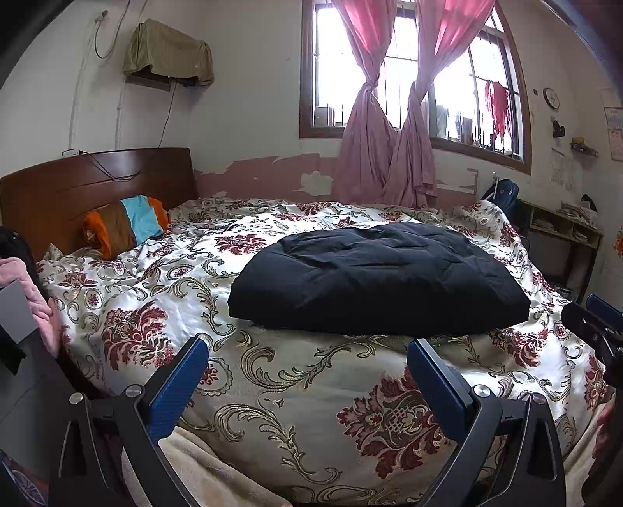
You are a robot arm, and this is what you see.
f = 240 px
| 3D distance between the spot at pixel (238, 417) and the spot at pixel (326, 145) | 157.8 cm |
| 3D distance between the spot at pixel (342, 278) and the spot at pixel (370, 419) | 19.9 cm |
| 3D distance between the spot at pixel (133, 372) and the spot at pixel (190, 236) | 87.1 cm |
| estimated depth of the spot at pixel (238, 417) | 26.2 cm |
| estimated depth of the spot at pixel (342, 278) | 34.5 cm |
